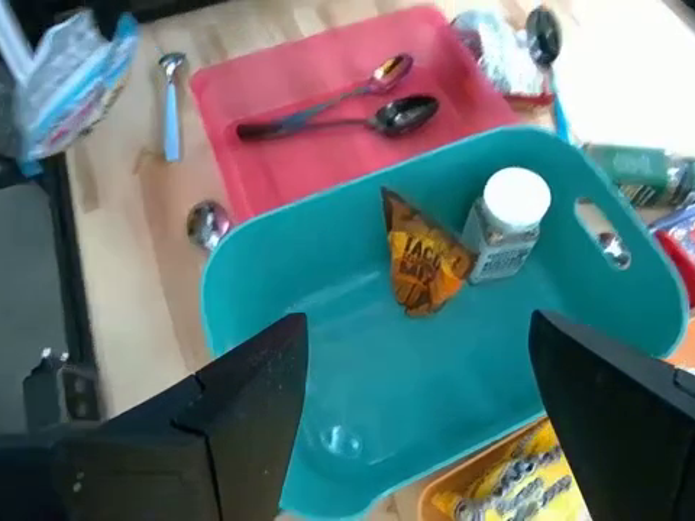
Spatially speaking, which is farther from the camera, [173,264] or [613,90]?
[613,90]

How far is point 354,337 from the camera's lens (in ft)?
1.280

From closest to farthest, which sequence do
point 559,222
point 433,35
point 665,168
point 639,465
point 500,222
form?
point 639,465 < point 500,222 < point 559,222 < point 665,168 < point 433,35

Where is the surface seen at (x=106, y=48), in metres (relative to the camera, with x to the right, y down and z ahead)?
(-0.189, -0.167, 0.382)

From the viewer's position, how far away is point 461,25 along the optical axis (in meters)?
0.454

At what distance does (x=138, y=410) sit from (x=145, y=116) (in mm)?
507

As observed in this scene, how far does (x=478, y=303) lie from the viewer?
395 millimetres

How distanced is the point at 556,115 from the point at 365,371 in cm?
33.0

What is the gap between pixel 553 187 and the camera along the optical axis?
1.152ft

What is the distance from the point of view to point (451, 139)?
0.472m

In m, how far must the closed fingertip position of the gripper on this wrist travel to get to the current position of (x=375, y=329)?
0.286

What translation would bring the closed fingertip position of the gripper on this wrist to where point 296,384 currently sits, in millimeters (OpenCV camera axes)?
(-29, 7, -14)

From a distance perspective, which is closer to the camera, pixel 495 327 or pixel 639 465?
pixel 639 465

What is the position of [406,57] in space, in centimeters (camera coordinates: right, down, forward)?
(6.2, -21.5, 49.2)

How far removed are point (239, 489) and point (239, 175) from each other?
424 millimetres

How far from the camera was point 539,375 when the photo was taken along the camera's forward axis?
0.099m

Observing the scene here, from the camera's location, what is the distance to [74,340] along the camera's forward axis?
40.7 cm

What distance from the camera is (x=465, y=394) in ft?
1.190

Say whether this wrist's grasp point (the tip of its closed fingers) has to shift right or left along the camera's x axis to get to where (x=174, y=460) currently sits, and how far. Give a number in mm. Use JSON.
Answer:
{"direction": "left", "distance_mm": 38}

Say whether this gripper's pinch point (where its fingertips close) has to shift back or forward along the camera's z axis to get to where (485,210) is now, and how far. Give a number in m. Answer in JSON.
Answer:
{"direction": "forward", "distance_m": 0.215}

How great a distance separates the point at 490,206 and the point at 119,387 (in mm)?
319

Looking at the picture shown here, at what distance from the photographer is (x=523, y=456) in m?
0.308

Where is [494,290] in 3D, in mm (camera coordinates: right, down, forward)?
(127, 25, 398)

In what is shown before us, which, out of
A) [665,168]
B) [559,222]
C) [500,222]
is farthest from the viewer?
[665,168]

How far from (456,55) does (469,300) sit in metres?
0.241

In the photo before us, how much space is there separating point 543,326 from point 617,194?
0.832 feet

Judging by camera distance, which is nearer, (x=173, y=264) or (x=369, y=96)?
(x=173, y=264)
